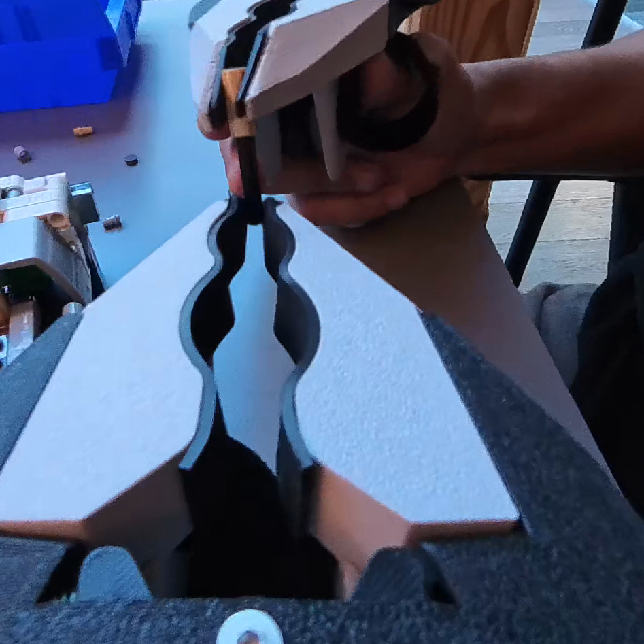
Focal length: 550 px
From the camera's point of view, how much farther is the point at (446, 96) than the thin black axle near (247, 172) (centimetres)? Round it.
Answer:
12 centimeters
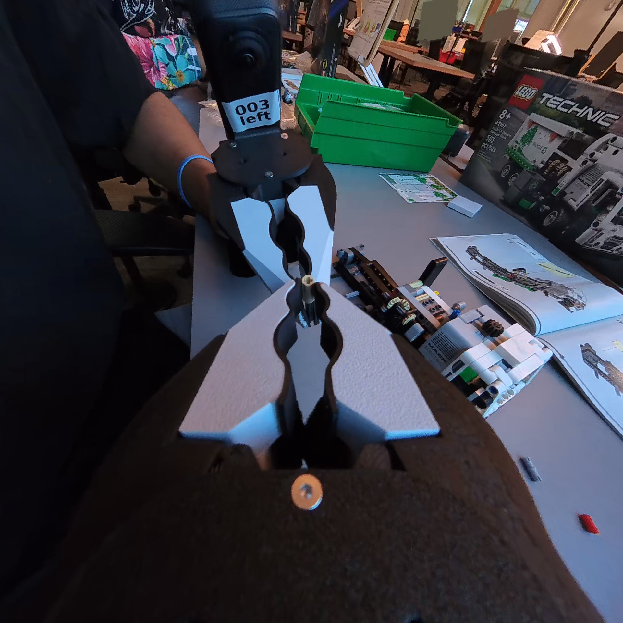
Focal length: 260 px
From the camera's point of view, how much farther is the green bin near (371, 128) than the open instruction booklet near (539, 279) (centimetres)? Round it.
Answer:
13 centimeters
